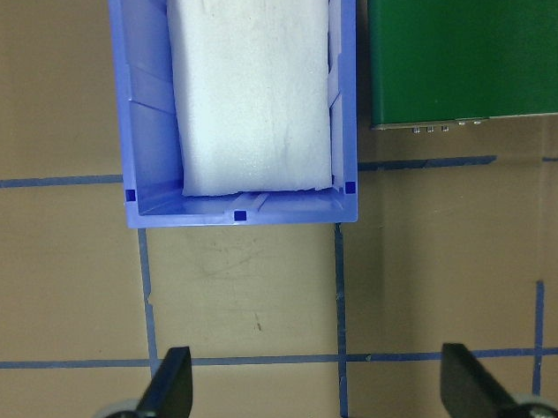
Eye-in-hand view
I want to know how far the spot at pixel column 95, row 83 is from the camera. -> It's about 48.1 centimetres away.
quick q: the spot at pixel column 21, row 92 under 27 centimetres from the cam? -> no
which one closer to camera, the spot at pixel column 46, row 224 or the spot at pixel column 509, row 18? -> The nearer one is the spot at pixel column 509, row 18.
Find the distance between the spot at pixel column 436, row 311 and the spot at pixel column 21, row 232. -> 52.1 centimetres or so.
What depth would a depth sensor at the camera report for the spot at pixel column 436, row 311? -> 49.8 centimetres or so.
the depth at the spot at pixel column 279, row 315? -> 50.8 centimetres or so.
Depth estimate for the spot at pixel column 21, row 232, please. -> About 51.0 centimetres.
